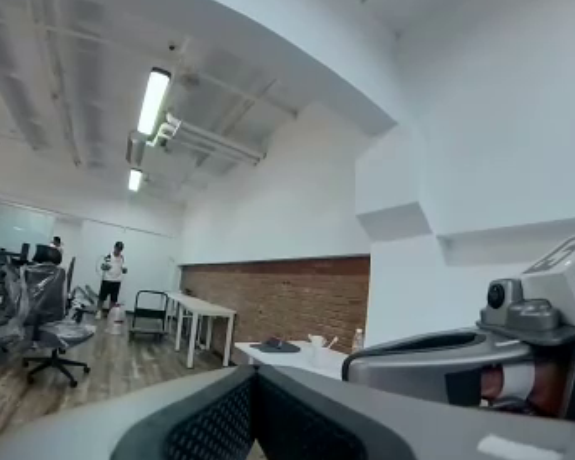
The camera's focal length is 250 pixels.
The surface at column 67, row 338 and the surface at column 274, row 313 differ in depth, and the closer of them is the surface at column 67, row 338.
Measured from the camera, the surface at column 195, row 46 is 2.11 m away.
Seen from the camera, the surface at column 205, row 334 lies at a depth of 3.75 m.
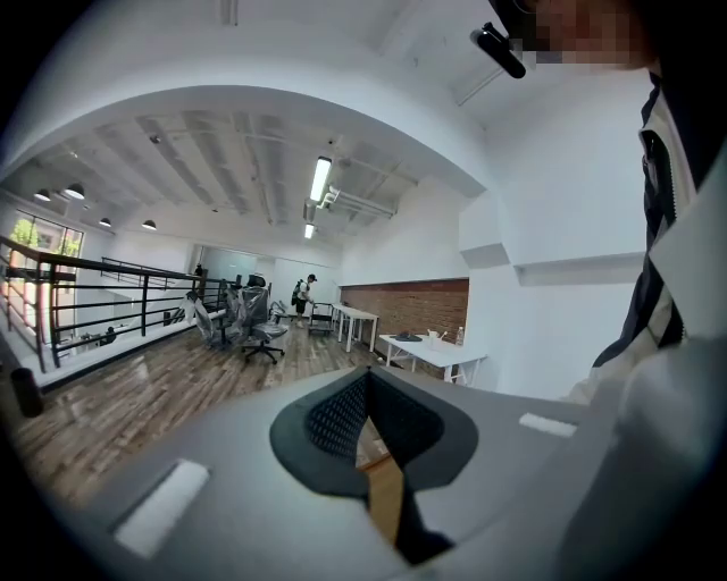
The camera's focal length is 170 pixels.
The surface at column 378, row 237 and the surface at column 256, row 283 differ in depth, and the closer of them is the surface at column 256, row 283.
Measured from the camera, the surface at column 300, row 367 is 2.21 m away.
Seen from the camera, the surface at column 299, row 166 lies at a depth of 2.78 m.
